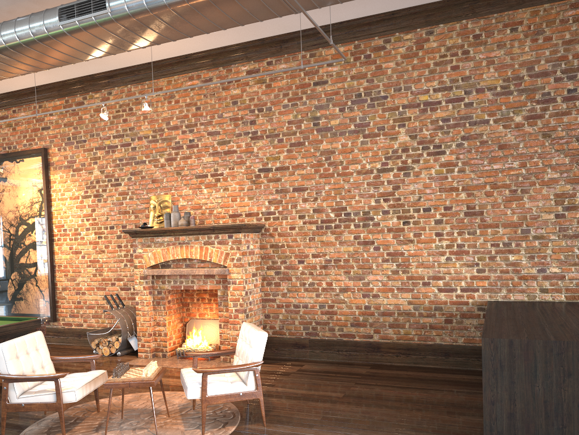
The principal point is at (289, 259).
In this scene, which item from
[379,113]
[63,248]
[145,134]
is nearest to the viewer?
[379,113]

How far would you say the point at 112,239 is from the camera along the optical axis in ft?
26.9

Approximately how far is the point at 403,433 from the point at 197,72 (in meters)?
5.80

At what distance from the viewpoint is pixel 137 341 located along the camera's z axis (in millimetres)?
7610

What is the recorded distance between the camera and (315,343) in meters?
6.90

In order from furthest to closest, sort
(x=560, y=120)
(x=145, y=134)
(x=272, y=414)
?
1. (x=145, y=134)
2. (x=560, y=120)
3. (x=272, y=414)

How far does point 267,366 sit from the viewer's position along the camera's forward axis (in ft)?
21.9

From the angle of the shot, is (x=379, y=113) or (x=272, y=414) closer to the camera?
(x=272, y=414)

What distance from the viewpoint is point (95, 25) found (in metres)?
4.62

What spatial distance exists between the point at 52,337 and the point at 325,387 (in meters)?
5.55

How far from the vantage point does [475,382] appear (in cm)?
558

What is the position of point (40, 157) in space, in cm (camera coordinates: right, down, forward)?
(-430, -177, 865)

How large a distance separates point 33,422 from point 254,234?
353 centimetres

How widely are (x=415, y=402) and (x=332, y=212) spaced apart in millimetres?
2781

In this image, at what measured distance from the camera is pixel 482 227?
6.01m

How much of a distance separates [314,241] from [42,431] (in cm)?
390

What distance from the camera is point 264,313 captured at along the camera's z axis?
719cm

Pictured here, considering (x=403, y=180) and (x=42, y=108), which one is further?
(x=42, y=108)

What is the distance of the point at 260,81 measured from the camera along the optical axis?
7.04 metres

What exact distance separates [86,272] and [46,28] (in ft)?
14.9

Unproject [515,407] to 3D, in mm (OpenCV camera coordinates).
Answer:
(1716, 1116, 3809)

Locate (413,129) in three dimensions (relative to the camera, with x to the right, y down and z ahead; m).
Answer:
(1.55, -1.63, 6.26)

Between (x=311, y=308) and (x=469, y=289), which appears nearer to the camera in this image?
(x=469, y=289)
